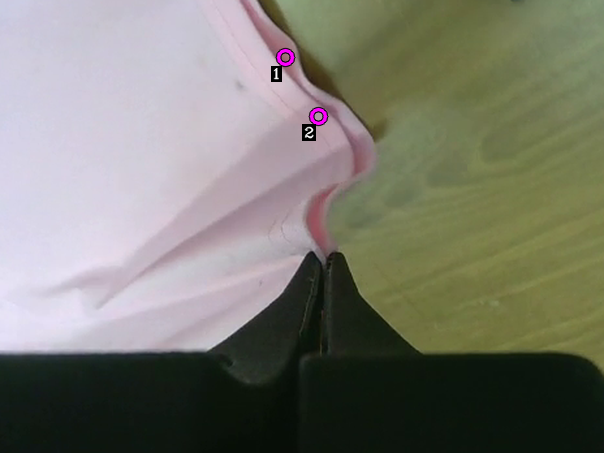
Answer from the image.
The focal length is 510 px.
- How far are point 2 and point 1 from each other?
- Approx. 2.4 centimeters.
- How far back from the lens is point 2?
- Approx. 19.1 centimeters.
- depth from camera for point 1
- Approx. 18.3 centimeters.
